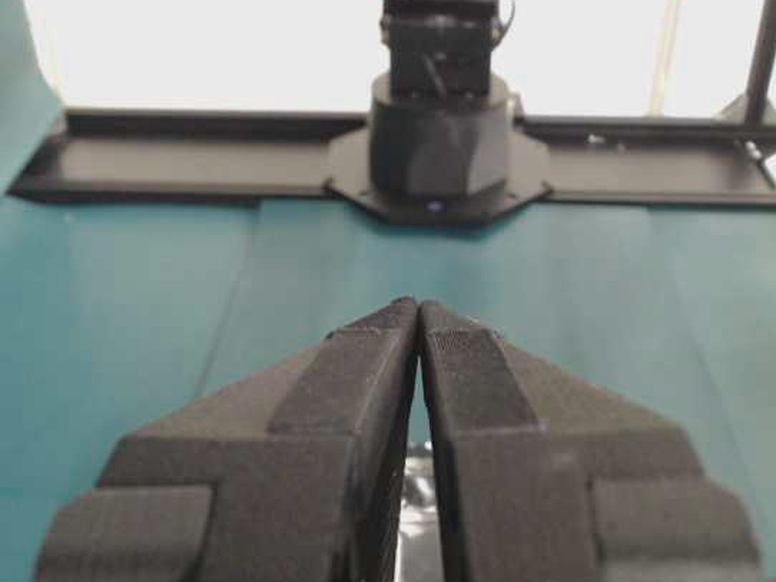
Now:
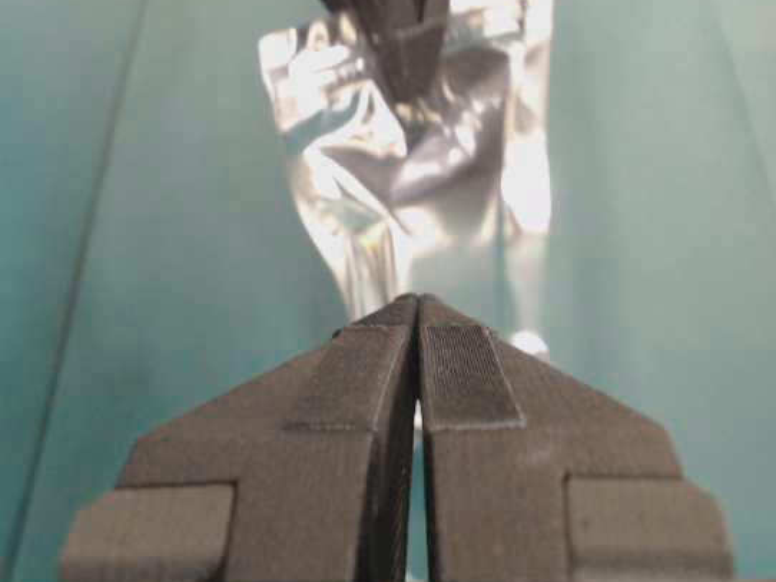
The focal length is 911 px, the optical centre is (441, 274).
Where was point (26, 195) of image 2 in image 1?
[140, 378]
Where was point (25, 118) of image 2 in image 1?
[143, 327]
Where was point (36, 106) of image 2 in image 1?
[153, 319]
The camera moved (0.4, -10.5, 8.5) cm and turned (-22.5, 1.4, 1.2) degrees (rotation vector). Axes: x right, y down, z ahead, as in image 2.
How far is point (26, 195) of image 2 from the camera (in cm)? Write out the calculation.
Same point in image 1: (140, 378)
Lens distortion: small
Corrected for the turn = (140, 378) rotated by (22.5, -1.4, -1.2) degrees = (103, 19)
Shift in y = 19 - 195 = -176 px
Pixels from centre = 19 - 274 = -255 px
Depth = (focal length * move down - pixels from centre * move ahead) / shift = (911 * (-10.5) - (-255) * 8.5) / (-176) = (-9565.5 - (-2167.5)) / (-176) = -7398 / (-176) = 42.0 cm
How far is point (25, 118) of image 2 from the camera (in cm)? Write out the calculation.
Same point in image 1: (143, 327)
Lens distortion: small
Corrected for the turn = (143, 327) rotated by (22.5, -1.4, -1.2) degrees = (98, -37)
Shift in y = -37 - 118 = -155 px
Pixels from centre = -37 - 274 = -311 px
Depth = (focal length * move down - pixels from centre * move ahead) / shift = (911 * (-10.5) - (-311) * 8.5) / (-155) = (-9565.5 - (-2643.5)) / (-155) = -6922 / (-155) = 44.7 cm
